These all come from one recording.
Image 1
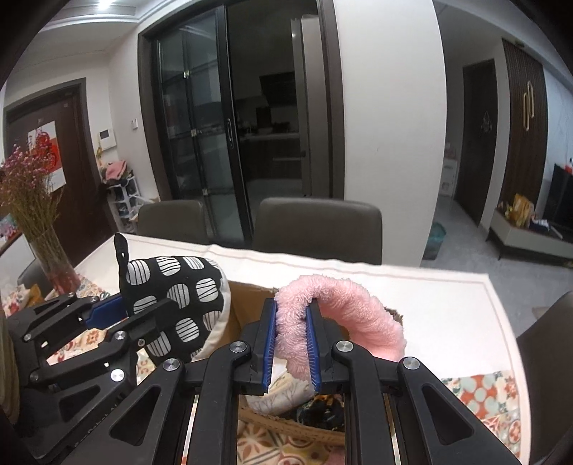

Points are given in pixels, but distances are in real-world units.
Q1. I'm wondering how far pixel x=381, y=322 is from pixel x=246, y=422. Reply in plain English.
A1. The direct distance between pixel x=246, y=422 and pixel x=381, y=322 works out to 0.27 m.

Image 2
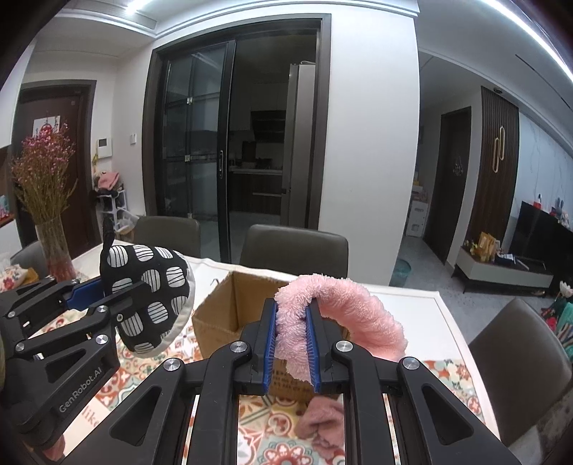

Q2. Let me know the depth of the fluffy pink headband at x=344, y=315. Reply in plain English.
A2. From the viewpoint of this photo, the fluffy pink headband at x=344, y=315 is 0.12 m away.

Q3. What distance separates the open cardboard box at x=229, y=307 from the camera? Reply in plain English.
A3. Seen from the camera, the open cardboard box at x=229, y=307 lies at a depth of 0.41 m.

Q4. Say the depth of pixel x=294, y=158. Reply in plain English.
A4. The depth at pixel x=294, y=158 is 1.55 m.

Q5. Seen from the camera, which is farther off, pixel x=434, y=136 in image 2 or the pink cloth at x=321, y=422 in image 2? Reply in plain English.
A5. Comparing pixel x=434, y=136 in image 2 with the pink cloth at x=321, y=422 in image 2, the object at greater depth is pixel x=434, y=136 in image 2.

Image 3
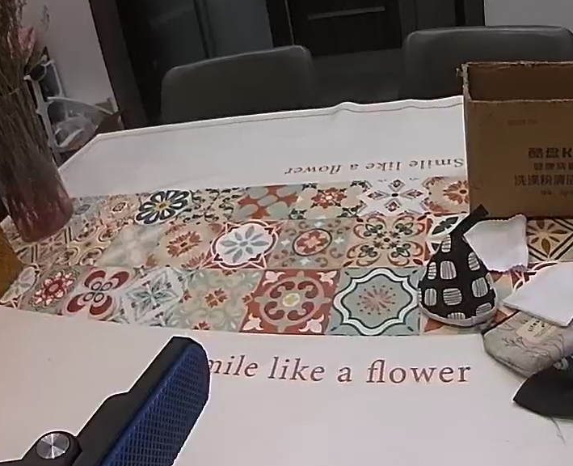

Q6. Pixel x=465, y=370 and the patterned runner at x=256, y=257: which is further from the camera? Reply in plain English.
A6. In terms of distance to the camera, between pixel x=465, y=370 and the patterned runner at x=256, y=257 the larger belongs to the patterned runner at x=256, y=257.

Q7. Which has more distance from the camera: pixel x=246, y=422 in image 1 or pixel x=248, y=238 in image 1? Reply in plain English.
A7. Of pixel x=248, y=238 in image 1 and pixel x=246, y=422 in image 1, the more distant from the viewpoint is pixel x=248, y=238 in image 1.

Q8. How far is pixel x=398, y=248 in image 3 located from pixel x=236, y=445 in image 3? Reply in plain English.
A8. The direct distance between pixel x=398, y=248 in image 3 and pixel x=236, y=445 in image 3 works out to 0.29 m.

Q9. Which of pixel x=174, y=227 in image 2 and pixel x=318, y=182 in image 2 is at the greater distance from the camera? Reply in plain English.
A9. As for pixel x=174, y=227 in image 2 and pixel x=318, y=182 in image 2, the farther away is pixel x=318, y=182 in image 2.

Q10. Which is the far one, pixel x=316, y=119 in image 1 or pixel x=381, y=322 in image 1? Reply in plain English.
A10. Between pixel x=381, y=322 in image 1 and pixel x=316, y=119 in image 1, the one that lies farther from the camera is pixel x=316, y=119 in image 1.

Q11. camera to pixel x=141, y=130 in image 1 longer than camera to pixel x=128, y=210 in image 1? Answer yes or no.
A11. no

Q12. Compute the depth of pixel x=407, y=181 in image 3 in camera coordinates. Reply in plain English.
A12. The camera sees pixel x=407, y=181 in image 3 at a depth of 0.67 m.

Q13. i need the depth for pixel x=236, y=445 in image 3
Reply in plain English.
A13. Pixel x=236, y=445 in image 3 lies at roughly 0.40 m from the camera.

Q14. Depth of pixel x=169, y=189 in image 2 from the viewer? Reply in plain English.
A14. Pixel x=169, y=189 in image 2 lies at roughly 1.75 m from the camera.

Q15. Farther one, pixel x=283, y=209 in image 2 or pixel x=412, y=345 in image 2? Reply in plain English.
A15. Of the two, pixel x=283, y=209 in image 2 and pixel x=412, y=345 in image 2, the farther is pixel x=283, y=209 in image 2.

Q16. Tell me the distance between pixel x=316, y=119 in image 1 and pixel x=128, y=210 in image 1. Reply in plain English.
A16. Pixel x=316, y=119 in image 1 and pixel x=128, y=210 in image 1 sit about 1.79 m from each other.

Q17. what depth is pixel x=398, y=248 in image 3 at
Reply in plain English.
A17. In camera coordinates, pixel x=398, y=248 in image 3 has a depth of 0.56 m.

